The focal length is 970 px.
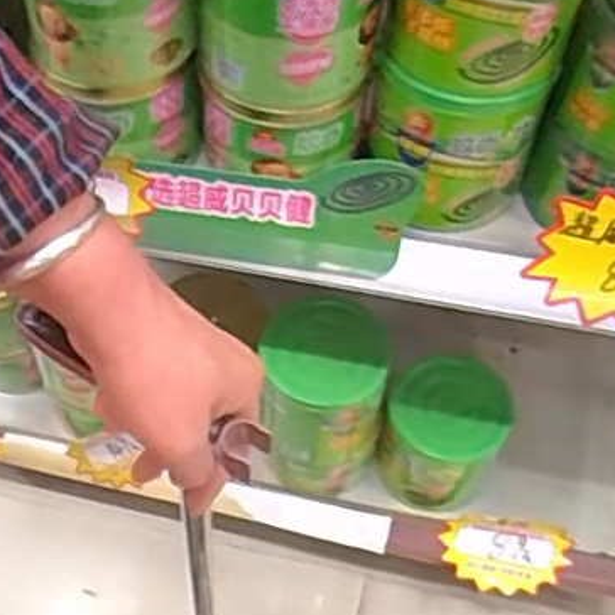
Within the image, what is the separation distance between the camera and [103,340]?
0.421 meters

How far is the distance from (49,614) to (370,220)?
2.342 ft

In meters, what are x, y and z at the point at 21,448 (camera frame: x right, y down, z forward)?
(-0.362, 0.176, 1.190)

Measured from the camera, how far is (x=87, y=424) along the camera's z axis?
116.9 cm

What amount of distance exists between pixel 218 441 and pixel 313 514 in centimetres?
71.7

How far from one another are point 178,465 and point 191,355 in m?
0.058

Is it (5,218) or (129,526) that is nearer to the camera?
(5,218)

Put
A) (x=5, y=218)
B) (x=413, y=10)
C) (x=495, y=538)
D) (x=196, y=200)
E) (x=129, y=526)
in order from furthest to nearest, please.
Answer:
(x=129, y=526)
(x=495, y=538)
(x=196, y=200)
(x=413, y=10)
(x=5, y=218)

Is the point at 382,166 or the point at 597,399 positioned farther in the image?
the point at 597,399

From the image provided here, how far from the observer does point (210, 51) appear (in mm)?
770

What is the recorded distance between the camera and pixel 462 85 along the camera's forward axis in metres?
0.741

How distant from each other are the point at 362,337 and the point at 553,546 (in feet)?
1.131

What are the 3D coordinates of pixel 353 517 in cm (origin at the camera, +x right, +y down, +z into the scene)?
(5.6, 25.0, 115.1)

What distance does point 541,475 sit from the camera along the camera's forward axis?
3.945 feet

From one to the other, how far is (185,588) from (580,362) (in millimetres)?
583

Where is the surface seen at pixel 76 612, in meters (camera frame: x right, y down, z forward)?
(-0.299, 0.395, 1.203)

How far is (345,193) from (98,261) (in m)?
0.429

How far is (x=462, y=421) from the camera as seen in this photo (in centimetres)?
107.5

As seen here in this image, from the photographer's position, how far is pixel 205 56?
77.8cm

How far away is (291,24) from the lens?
70.9cm

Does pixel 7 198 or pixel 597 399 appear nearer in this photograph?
pixel 7 198

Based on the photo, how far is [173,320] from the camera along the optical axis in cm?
43.0

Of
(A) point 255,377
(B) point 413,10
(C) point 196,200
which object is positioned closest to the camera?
(A) point 255,377
